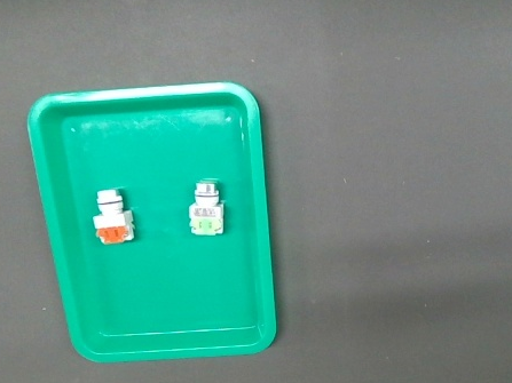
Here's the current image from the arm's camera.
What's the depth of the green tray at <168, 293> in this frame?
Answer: 57.9 centimetres
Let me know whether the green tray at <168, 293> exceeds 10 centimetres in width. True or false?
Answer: true
